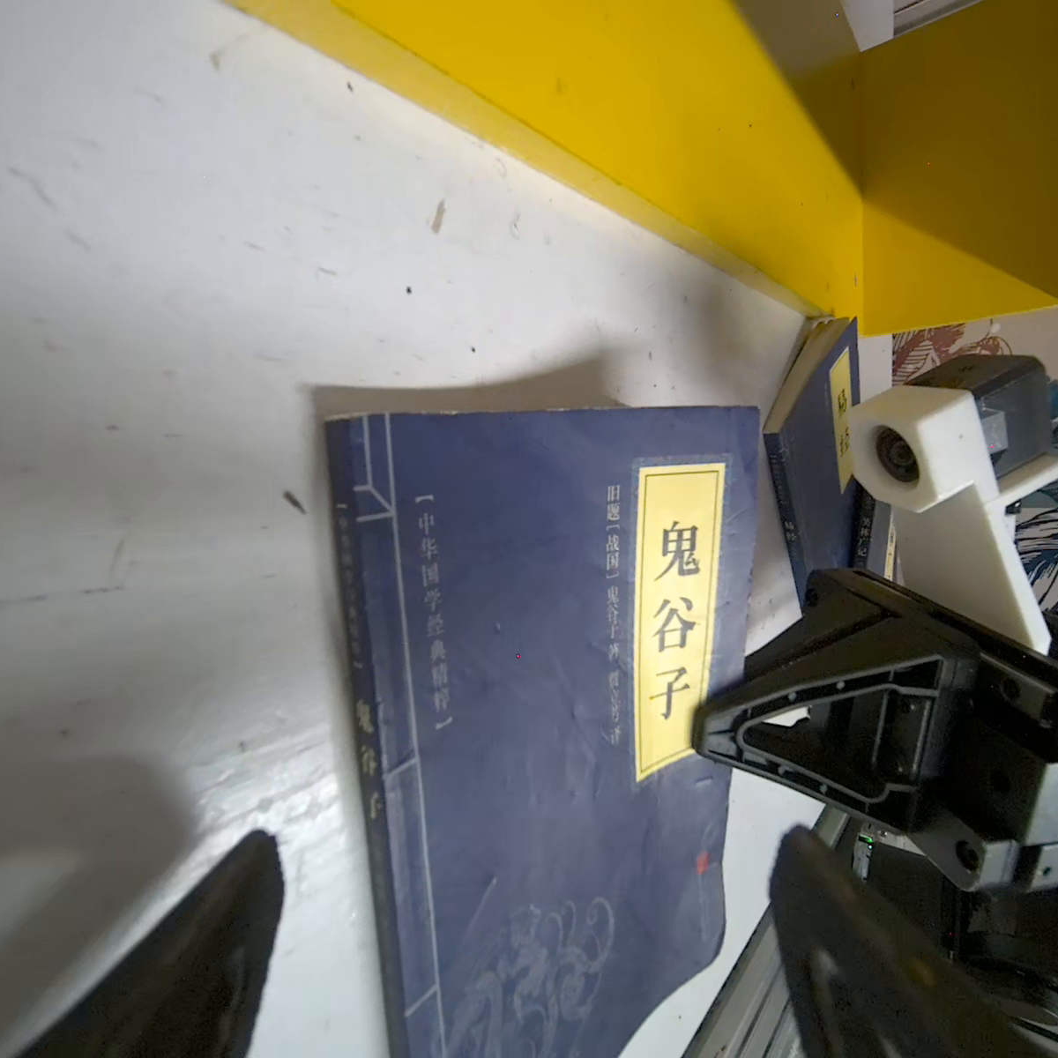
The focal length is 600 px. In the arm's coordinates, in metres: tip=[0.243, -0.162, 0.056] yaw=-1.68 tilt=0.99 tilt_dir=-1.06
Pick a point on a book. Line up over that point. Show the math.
Book: pixel (542, 541)
Where the gripper would land: (352, 790)
Error right in the image ≈ 0.040 m
Error up in the image ≈ 0.048 m
Image right, in the arm's axes = (cos(yaw), sin(yaw)) = (cos(-1.68), sin(-1.68)) = (-0.109, -0.994)
Image up, in the arm's axes = (-sin(yaw), cos(yaw)) = (0.994, -0.109)
Move = error right × image right + error up × image up = 0.040 × (-0.109, -0.994) + 0.048 × (0.994, -0.109) = (0.043, -0.045) m
Goal = tip + move = (0.243, -0.162) + (0.043, -0.045) = (0.286, -0.207) m
Distance to move = √(0.043² + (-0.045)²) = 0.062 m
Already lined up (within 0.02 m)? 0.062 ≥ 0.02, so no
